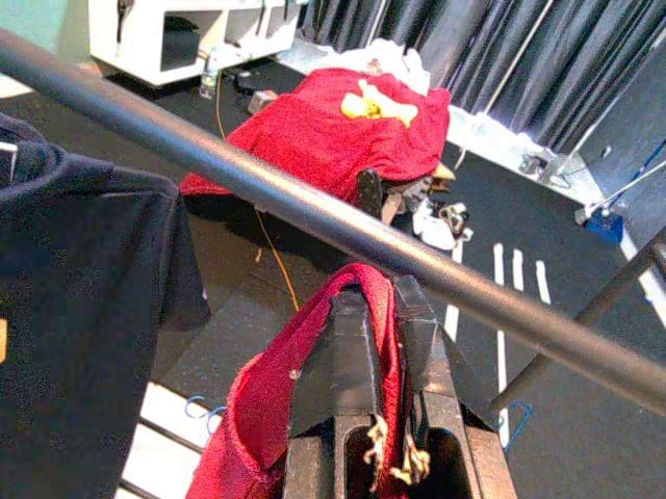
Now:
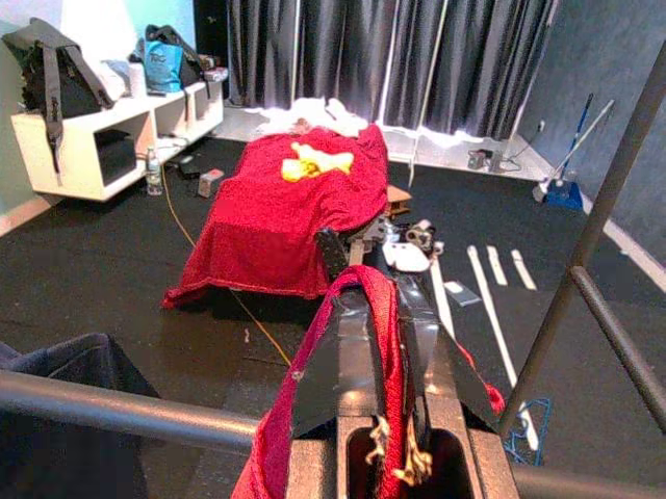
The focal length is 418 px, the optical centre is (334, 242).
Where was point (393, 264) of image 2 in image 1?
[420, 234]
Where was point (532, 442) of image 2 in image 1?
[503, 438]
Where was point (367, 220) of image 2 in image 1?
[413, 178]
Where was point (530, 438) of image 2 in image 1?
[502, 434]
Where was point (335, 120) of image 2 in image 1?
[409, 71]
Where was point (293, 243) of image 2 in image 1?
[334, 175]
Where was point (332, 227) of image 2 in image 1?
[377, 171]
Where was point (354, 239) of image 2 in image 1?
[394, 192]
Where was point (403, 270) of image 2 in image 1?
[427, 243]
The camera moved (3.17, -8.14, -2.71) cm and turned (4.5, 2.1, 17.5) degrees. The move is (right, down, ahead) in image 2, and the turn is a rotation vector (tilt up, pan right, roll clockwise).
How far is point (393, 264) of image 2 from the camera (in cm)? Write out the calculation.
Same point in image 1: (420, 234)
Lens distortion: small
With the camera's turn undone = (420, 234) rotated by (-4.5, -2.1, -17.5) degrees = (403, 243)
Shift in y = 243 - 264 = -21 px
Pixels from centre = 243 - 242 = 1 px
Depth = (focal length * move down - pixels from centre * move ahead) / shift = (418 * (-8.14) - 1 * (-2.71)) / (-21) = (-3402.52 - (-2.71)) / (-21) = -3399.81 / (-21) = 161.9 cm
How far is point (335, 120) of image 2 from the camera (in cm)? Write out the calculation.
Same point in image 1: (409, 71)
Lens distortion: small
With the camera's turn undone = (409, 71) rotated by (-4.5, -2.1, -17.5) degrees = (343, 97)
Shift in y = 97 - 120 = -23 px
Pixels from centre = 97 - 242 = -145 px
Depth = (focal length * move down - pixels from centre * move ahead) / shift = (418 * (-8.14) - (-145) * (-2.71)) / (-23) = (-3402.52 - 392.95) / (-23) = -3795.47 / (-23) = 165.0 cm
